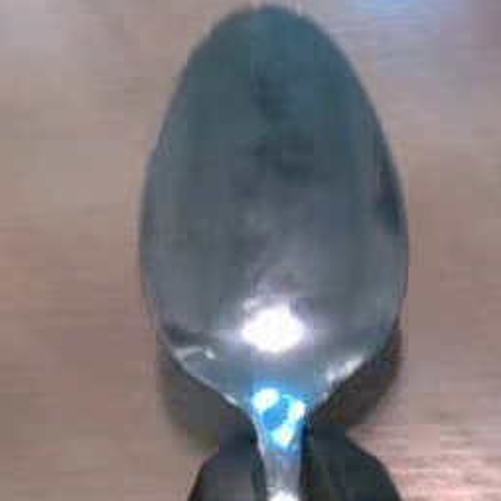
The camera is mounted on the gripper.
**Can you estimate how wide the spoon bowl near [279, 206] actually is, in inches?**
Approximately 1.5in.

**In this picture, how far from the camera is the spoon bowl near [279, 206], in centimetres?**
Approximately 11.4cm.

